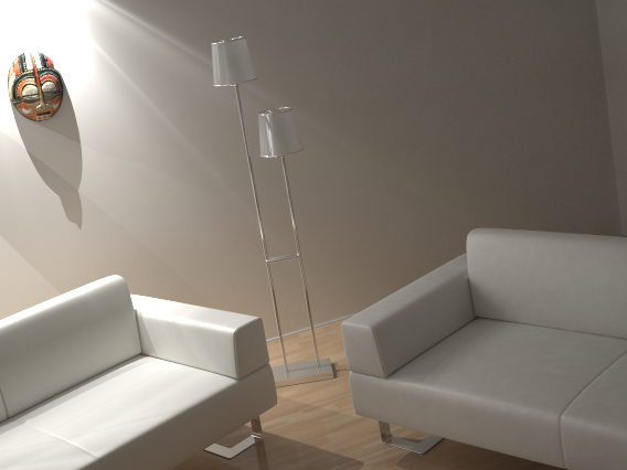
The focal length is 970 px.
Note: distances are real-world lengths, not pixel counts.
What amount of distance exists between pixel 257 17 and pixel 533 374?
7.81ft

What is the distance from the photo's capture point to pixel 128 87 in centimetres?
472

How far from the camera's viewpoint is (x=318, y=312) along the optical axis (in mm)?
5381

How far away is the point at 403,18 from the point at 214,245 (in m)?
1.61

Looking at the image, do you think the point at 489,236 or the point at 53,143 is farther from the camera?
the point at 53,143

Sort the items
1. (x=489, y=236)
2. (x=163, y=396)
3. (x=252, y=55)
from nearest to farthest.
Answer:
(x=163, y=396), (x=489, y=236), (x=252, y=55)

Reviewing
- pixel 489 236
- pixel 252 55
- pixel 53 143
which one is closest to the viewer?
pixel 489 236

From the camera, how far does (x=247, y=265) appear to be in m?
5.16

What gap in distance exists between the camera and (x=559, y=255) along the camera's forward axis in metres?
3.83

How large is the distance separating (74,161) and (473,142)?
227 cm

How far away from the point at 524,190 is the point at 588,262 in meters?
2.06

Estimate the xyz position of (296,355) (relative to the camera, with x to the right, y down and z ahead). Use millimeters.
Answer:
(-92, 615, 5044)

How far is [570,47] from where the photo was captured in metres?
5.72

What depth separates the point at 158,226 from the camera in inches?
194

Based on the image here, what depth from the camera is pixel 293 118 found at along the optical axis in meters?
4.42

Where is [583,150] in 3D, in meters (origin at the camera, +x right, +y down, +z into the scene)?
(1.60, -0.51, 5.89)

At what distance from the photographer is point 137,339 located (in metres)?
4.26

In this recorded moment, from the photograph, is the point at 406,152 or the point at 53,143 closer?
the point at 53,143

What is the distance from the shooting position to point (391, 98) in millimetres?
5318

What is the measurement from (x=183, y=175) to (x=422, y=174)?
4.55ft

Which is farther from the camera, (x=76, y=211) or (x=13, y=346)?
(x=76, y=211)

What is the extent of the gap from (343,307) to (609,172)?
188 centimetres

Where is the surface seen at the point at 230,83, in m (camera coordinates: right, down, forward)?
(-0.37, -0.68, 4.30)
